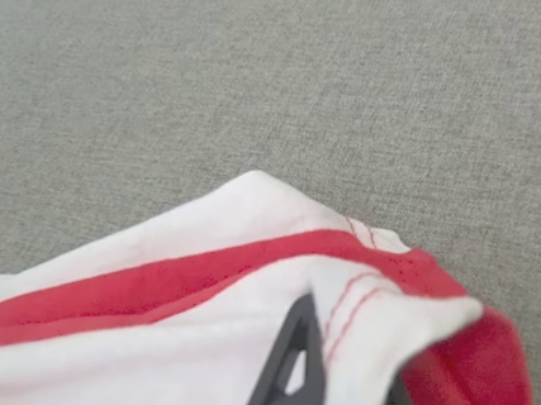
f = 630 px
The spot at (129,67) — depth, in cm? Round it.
about 28 cm
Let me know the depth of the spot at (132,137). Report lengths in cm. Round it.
about 25 cm
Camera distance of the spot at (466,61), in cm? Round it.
about 20 cm
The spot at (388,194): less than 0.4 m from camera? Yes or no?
yes
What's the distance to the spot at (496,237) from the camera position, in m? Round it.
about 0.16 m
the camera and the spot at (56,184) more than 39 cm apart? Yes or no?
no
